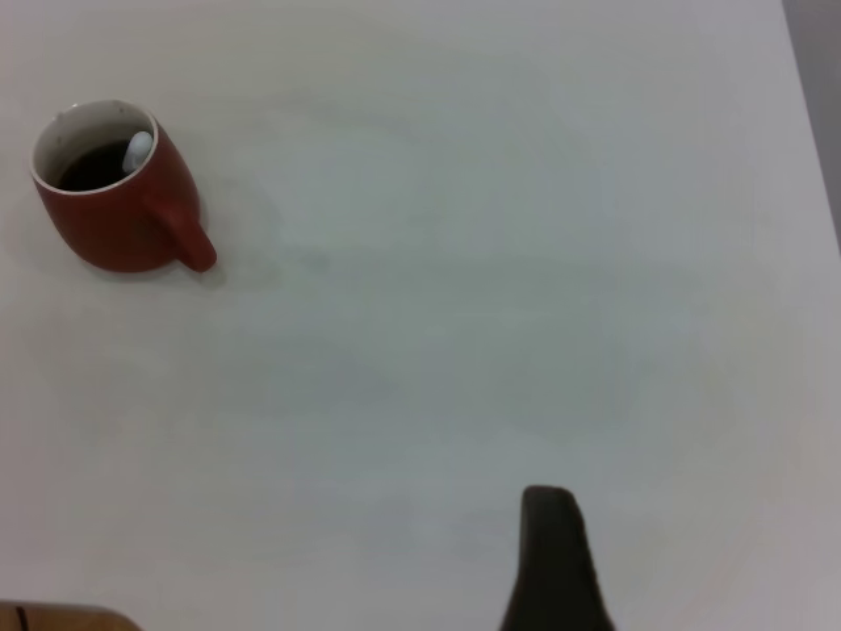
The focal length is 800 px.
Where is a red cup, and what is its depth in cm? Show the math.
Pixel: (136, 224)
Endpoints: (75, 105), (156, 267)
Size in the image = √((156 - 75)² + (267 - 105)²) = 181 px
Real size ≈ 12.0 cm
Distance = focal length · real size / size in the image = 800 · 12.0 / 181 = 53.0 cm
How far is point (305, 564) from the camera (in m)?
0.463
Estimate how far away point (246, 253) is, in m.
0.571
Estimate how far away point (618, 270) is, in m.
0.560
